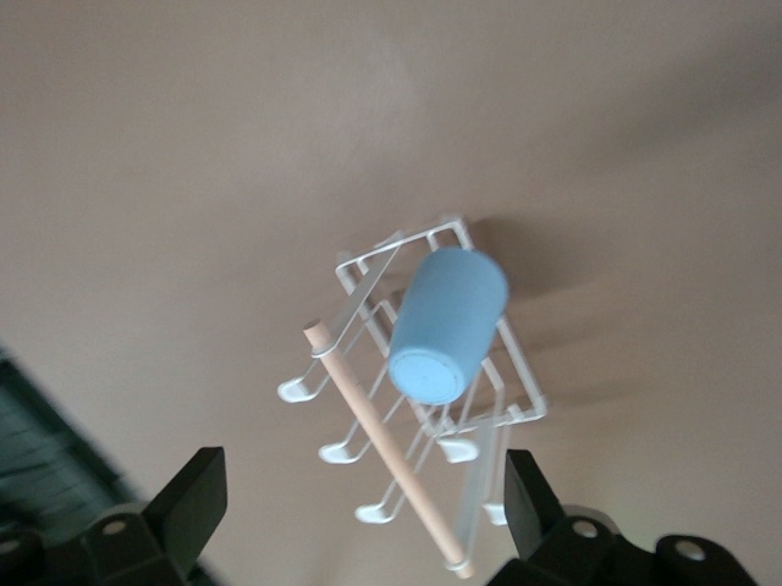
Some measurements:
<question>vertical distance from gripper axis to the wooden rod (gripper frame)?
A. down 1 inch
B. up 1 inch</question>
<answer>B. up 1 inch</answer>
<question>Would moving the gripper 9.4 inches in its pointing direction leave it still before the wooden rod?
A. Yes
B. No</question>
<answer>B. No</answer>
